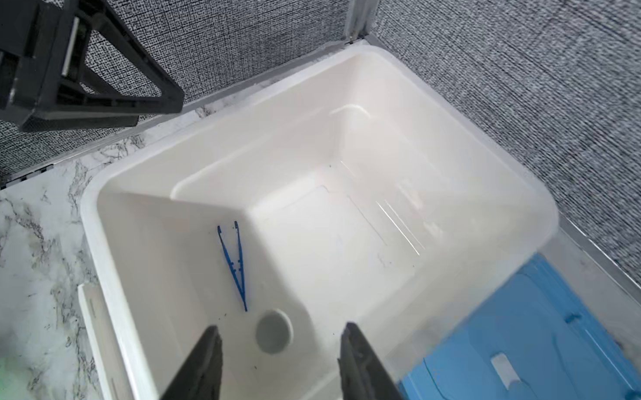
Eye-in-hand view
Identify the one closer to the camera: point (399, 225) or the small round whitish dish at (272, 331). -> The small round whitish dish at (272, 331).
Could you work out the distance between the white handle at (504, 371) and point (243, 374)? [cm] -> Approx. 28.6 cm.
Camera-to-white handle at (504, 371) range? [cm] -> Approx. 37.0 cm.
